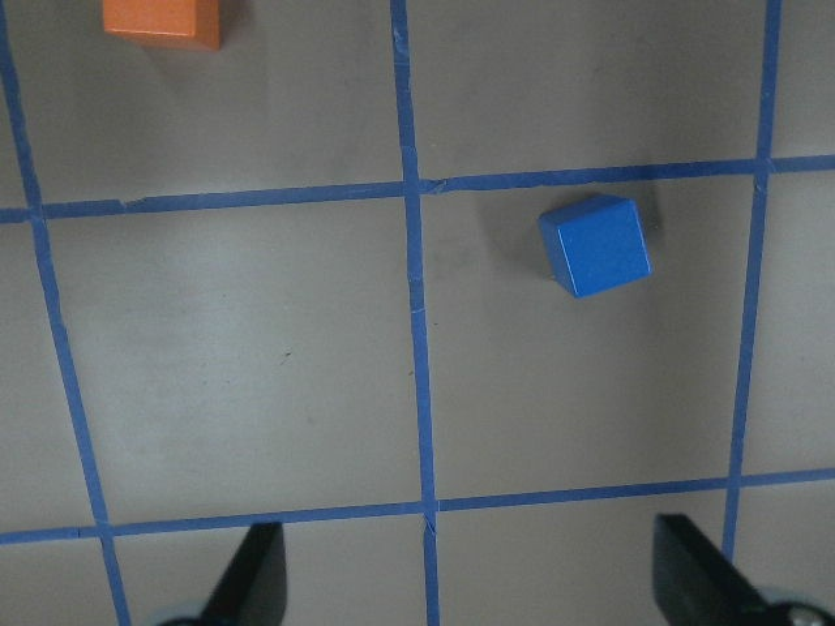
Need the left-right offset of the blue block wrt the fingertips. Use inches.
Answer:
right 3.6 inches
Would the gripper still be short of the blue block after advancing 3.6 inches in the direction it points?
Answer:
yes
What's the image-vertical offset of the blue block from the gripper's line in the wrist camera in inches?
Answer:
up 2.9 inches
